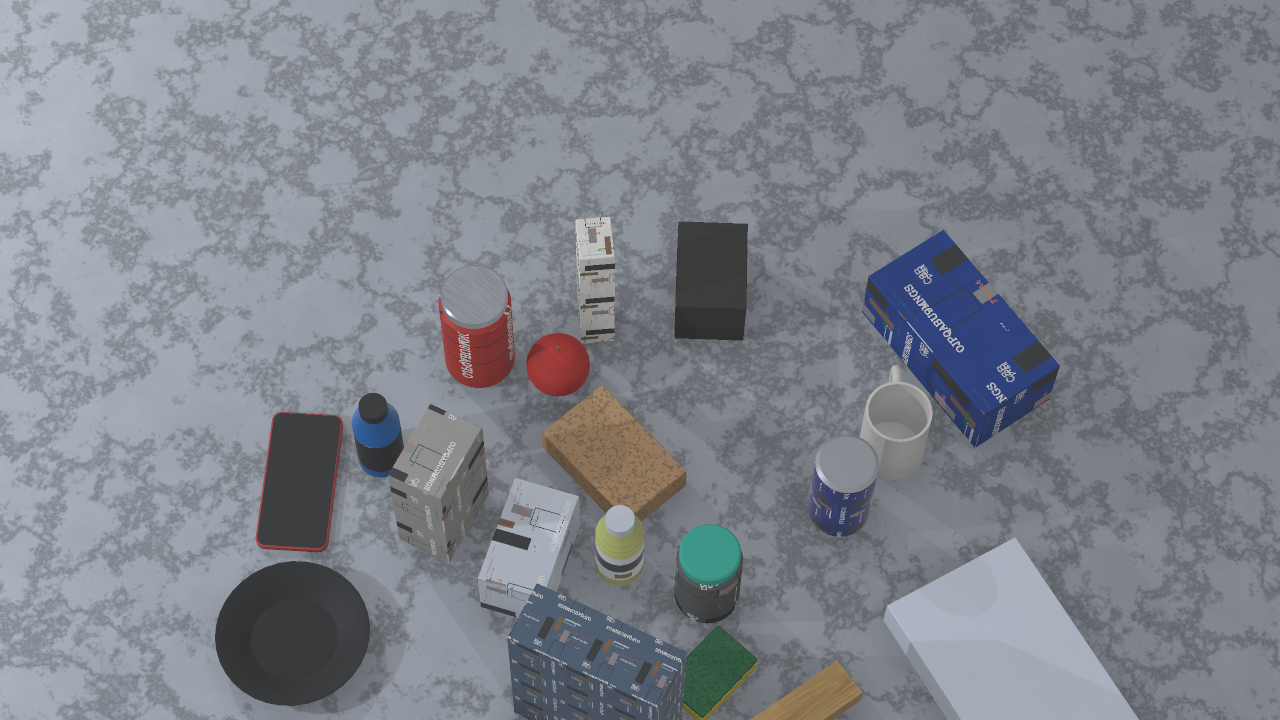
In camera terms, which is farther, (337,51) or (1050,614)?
(337,51)

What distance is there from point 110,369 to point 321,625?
38.9cm

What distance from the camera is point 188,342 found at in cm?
293.3

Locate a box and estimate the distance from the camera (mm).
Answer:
(595,279), 2809 mm

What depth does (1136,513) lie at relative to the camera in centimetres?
285.1

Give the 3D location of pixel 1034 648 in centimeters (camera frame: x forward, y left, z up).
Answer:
(273.3, -40.4, -29.6)

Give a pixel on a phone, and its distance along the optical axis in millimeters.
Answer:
(299, 482), 2849 millimeters

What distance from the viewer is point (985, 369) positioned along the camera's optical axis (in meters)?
2.834

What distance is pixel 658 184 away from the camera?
3.031 m

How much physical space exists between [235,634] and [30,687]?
216mm

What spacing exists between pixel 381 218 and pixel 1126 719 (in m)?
0.991

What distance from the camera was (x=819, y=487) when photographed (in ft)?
9.034

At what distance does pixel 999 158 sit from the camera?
305.2 cm

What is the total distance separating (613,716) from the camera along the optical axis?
260.3cm

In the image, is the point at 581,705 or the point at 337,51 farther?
the point at 337,51

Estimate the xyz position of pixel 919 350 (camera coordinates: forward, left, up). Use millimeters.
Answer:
(2871, -301, 10)

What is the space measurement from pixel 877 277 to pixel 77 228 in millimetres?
898

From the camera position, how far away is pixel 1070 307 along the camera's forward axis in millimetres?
2964
